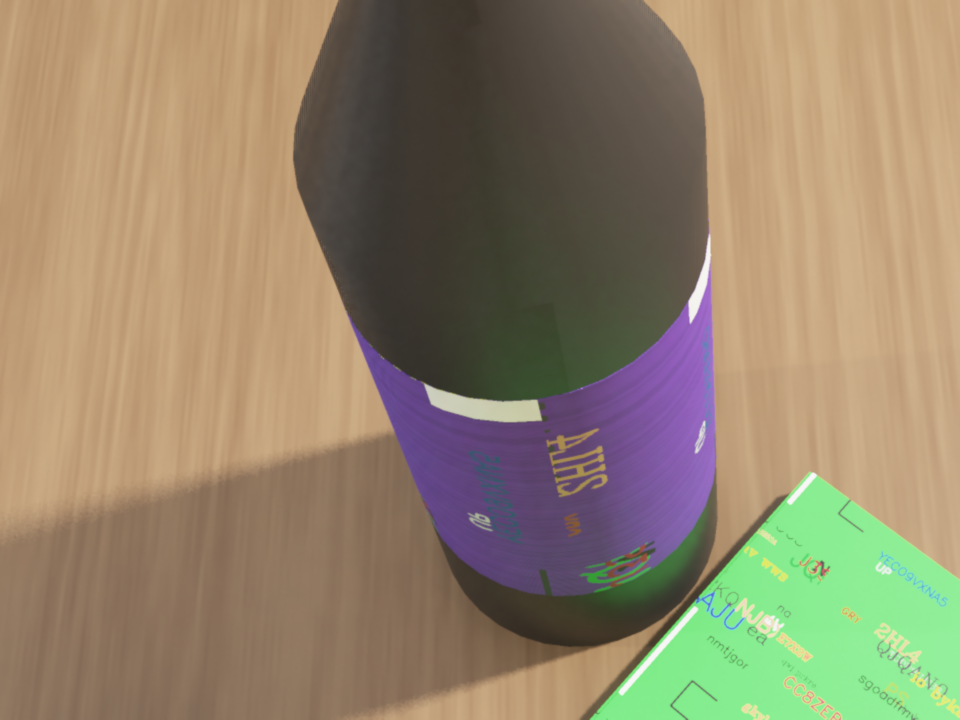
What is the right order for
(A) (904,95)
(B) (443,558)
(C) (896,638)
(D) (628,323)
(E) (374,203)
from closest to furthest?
(E) (374,203)
(D) (628,323)
(C) (896,638)
(B) (443,558)
(A) (904,95)

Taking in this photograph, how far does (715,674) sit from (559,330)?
16.6 centimetres

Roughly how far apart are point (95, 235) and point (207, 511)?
103 mm

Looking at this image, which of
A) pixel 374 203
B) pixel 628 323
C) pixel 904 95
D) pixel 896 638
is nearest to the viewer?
pixel 374 203

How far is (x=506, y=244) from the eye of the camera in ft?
0.998

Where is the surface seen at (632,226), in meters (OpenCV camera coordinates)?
(0.026, -0.023, 0.311)

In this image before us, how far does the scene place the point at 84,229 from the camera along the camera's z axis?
55.9 centimetres

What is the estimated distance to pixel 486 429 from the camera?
1.177 feet

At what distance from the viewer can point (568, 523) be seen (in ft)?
1.315

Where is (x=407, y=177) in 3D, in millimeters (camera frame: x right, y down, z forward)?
(-12, -30, 300)

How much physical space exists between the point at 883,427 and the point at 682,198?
198mm

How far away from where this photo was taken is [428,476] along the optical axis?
405 millimetres

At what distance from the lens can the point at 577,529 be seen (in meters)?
0.405

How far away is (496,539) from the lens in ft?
1.365

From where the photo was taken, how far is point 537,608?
454 mm

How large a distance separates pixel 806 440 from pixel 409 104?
23.8cm

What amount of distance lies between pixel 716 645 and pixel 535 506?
94 mm

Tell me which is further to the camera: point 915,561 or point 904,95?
point 904,95

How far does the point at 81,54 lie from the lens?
59.0 cm

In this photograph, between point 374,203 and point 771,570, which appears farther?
point 771,570

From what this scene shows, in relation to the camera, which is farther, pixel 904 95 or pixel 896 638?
pixel 904 95

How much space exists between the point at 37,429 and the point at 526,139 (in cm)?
27.9

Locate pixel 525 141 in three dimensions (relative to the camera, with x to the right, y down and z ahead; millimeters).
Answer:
(7, -35, 292)
